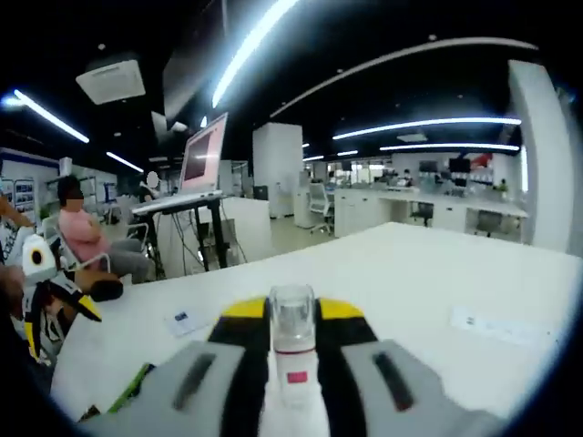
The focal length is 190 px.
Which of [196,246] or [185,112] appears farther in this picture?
[196,246]

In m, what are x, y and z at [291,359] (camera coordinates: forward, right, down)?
(0.098, 0.001, 0.092)

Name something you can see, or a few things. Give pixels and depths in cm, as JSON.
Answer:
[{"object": "white bottle", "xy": [292, 364], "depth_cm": 9.8}]

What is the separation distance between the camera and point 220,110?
138.74 inches

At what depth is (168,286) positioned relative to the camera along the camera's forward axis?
1.116 ft

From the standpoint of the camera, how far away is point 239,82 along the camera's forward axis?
2.582 m

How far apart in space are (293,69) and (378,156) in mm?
3078

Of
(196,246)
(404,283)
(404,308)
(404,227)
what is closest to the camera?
(404,308)

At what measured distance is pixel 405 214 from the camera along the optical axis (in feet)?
8.233

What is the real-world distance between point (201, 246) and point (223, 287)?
48.99 inches

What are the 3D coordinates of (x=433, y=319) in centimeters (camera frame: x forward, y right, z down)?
(19.5, 21.3, 15.5)

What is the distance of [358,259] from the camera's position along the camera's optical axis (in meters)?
0.467

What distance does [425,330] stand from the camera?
0.178m

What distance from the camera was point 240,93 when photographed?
9.702 ft

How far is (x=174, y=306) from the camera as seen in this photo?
27.3cm

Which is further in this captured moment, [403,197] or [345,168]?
[345,168]

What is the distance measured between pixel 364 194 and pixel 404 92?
86.29 inches

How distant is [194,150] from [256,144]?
4.352m
